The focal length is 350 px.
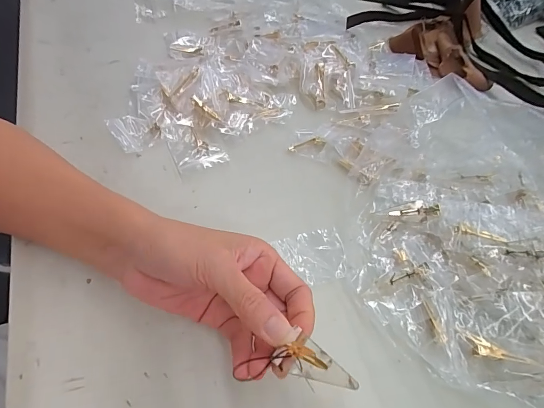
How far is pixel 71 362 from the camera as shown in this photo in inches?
9.75

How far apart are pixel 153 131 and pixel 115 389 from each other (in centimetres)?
23.9

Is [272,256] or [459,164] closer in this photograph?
[272,256]

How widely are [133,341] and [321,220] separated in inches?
7.27

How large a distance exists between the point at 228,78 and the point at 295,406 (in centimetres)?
32.2

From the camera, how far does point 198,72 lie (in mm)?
386

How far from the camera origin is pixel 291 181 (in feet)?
1.140

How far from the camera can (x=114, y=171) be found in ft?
1.129

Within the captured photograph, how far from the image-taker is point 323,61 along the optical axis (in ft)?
1.393

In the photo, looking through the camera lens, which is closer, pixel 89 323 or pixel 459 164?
pixel 89 323

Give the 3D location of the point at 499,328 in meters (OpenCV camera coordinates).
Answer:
(0.177, 0.097, 0.270)

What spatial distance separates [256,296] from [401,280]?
144 mm

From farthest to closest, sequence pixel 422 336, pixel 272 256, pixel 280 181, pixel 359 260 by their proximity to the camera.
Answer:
pixel 280 181, pixel 359 260, pixel 422 336, pixel 272 256

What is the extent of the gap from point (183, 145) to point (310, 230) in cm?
15.7

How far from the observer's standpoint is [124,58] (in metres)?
0.424

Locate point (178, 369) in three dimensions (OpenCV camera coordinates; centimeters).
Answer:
(-6.8, 12.0, 25.0)

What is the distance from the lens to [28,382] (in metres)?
0.238

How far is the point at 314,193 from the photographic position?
1.120 ft

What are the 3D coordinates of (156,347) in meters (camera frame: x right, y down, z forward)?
(-0.085, 0.106, 0.256)

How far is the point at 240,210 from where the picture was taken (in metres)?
0.325

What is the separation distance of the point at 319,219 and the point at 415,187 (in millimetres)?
95

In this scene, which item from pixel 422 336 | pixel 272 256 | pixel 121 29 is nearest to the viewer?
pixel 272 256

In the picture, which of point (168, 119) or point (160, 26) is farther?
point (160, 26)
